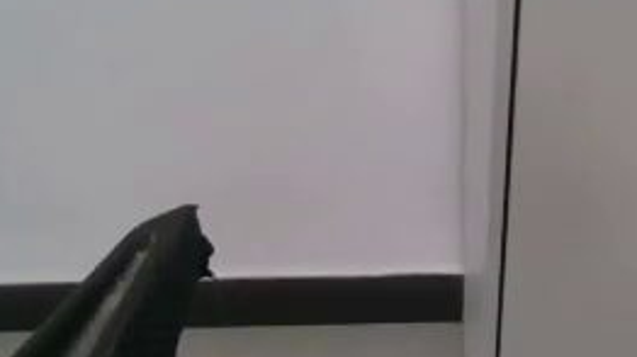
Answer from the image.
Q: Work out how far point (351, 188) is from the camera's viewpoint. In inches, please. Round it. Answer in a sentence.
A: Looking through the camera, point (351, 188) is about 34 inches away.
Q: is point (451, 185) behind point (540, 103) depth-wise
Reply YES or NO.
A: YES.
Q: How far from the camera would you say point (271, 71) is in inches? Round it. Answer in a sentence.
A: From where the picture was taken, point (271, 71) is about 31 inches away.
Q: depth from camera for point (6, 144)
In inches, please. Round it. Answer in a sentence.
A: The range from the camera to point (6, 144) is 34 inches.
Q: How far is point (540, 103) located from point (278, 30) in inches? Round it. Answer in a sentence.
A: In the real scene, point (540, 103) and point (278, 30) are separated by 14 inches, point to point.
Q: Distance, point (451, 185) to point (351, 188) in inches? Round it. Answer in a sentence.
A: Going straight from point (451, 185) to point (351, 188) covers 4 inches.
